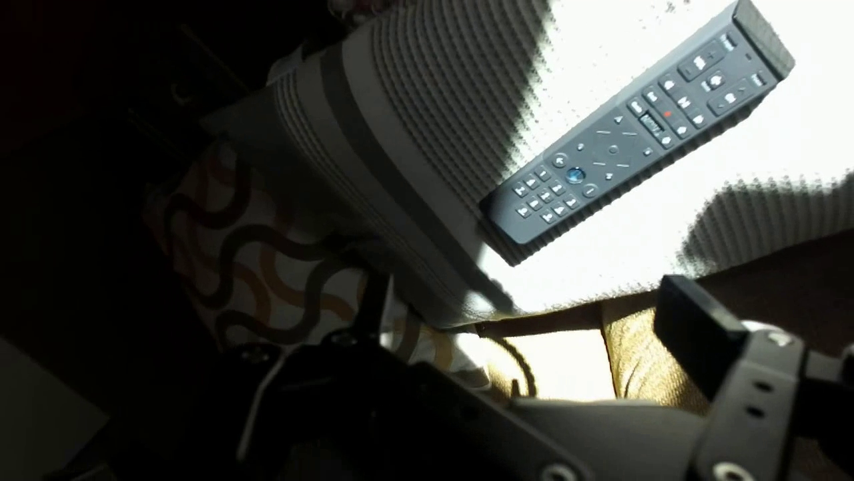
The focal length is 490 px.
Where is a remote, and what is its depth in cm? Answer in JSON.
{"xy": [716, 75], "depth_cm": 24.4}
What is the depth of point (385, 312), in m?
0.135
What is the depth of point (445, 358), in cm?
56.0
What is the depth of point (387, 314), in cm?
13.9
